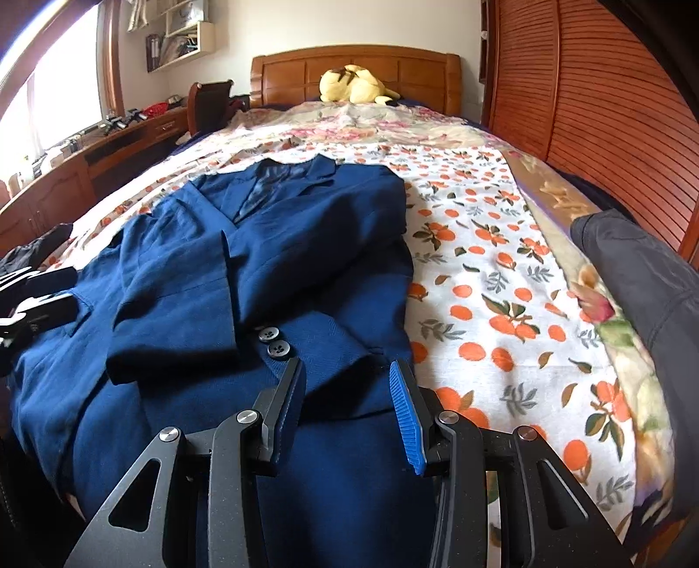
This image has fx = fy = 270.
| the spot at pixel <385, 263> z distance from camera (metres) | 0.241 |
| more distant: the spot at pixel <161, 354> or the spot at pixel <253, 202> | spot at pixel <253, 202> |
| the spot at pixel <369, 67> camera depth (metres) | 1.253 |
| the spot at pixel <365, 286> depth from viewpoint (metres) | 0.213 |
| the spot at pixel <430, 517> camera depth (metres) | 0.084 |
